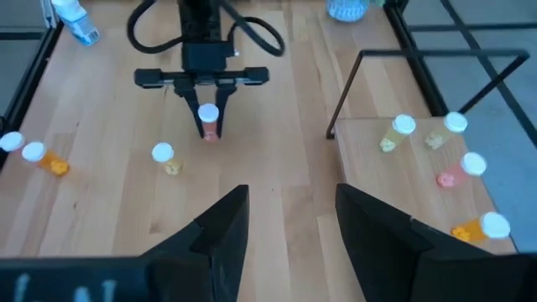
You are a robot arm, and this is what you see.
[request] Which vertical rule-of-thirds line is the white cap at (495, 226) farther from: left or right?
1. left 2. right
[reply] 1
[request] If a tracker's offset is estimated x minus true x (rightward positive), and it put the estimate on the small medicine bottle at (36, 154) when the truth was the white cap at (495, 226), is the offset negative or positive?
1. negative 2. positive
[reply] 1
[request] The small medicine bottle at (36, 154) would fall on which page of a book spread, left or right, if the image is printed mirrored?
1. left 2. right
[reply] 2
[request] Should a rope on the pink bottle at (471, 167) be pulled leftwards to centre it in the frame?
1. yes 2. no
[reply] 1
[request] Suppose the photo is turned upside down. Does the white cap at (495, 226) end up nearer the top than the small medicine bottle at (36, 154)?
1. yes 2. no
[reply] 1
